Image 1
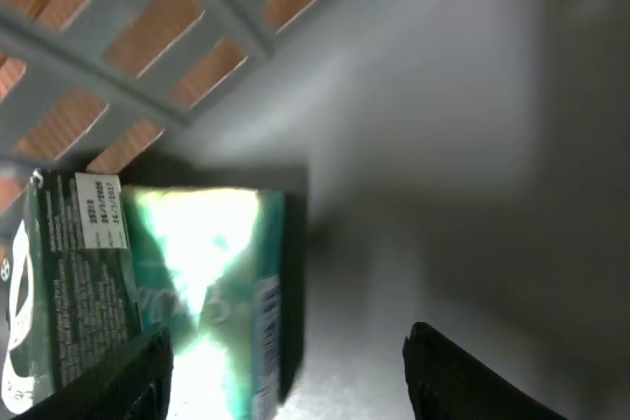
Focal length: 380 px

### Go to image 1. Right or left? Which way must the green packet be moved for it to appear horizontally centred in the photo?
right

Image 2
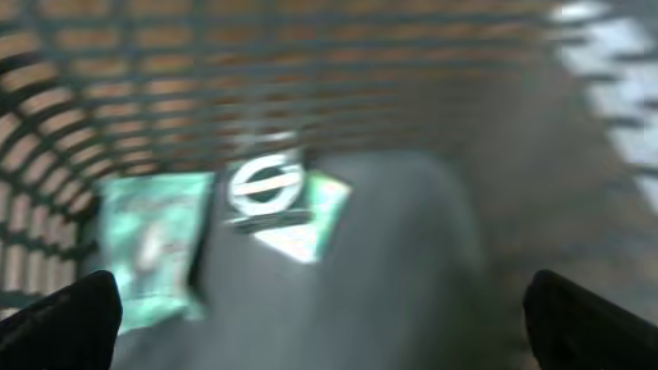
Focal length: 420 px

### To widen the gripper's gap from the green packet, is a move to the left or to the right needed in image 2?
right

